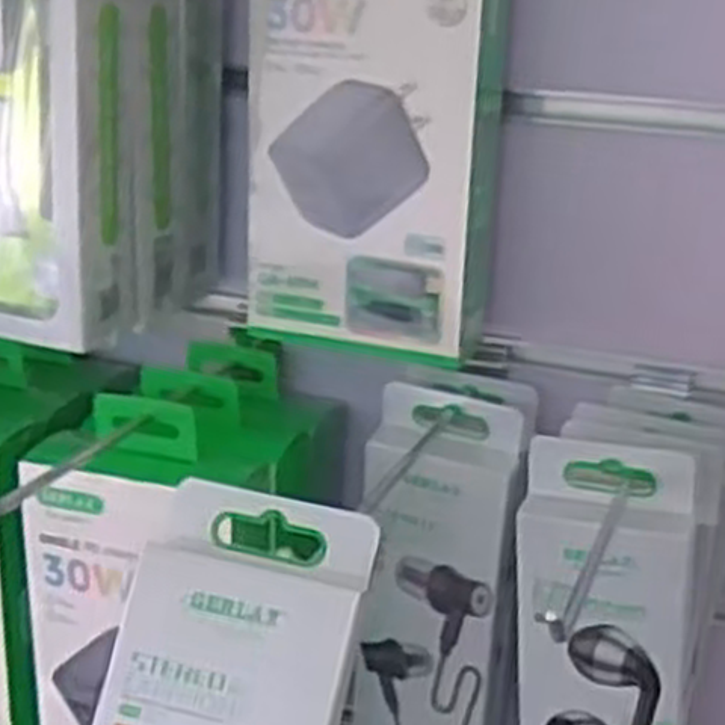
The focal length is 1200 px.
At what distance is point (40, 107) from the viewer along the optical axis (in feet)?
1.393

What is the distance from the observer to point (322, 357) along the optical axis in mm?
538

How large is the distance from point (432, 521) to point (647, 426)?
0.307ft

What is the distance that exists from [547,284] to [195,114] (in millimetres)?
177

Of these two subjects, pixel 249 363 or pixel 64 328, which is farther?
pixel 249 363

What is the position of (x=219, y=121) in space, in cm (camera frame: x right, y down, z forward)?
(-6.0, -10.1, 50.4)

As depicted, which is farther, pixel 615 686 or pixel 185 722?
pixel 615 686

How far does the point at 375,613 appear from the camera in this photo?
0.517 meters

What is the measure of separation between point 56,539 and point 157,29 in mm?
201

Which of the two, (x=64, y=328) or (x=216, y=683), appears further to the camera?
(x=64, y=328)

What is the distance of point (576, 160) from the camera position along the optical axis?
52.4 cm

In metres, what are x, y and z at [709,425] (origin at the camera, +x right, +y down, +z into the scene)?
(0.134, 0.024, 0.462)

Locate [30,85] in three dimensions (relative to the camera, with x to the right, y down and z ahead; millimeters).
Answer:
(-116, -97, 423)

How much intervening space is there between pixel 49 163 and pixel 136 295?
6.7cm

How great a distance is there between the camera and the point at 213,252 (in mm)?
528

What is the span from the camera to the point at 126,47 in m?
0.433

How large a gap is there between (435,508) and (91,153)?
0.191 metres

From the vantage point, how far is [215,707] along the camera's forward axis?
306mm

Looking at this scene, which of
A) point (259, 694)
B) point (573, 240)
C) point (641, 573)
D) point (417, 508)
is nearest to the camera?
point (259, 694)

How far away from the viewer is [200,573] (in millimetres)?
315

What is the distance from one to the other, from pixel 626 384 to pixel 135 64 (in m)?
0.230

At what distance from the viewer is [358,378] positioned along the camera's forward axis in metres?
0.534

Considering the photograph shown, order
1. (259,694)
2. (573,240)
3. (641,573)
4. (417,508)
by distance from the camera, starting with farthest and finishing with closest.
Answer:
1. (573,240)
2. (417,508)
3. (641,573)
4. (259,694)
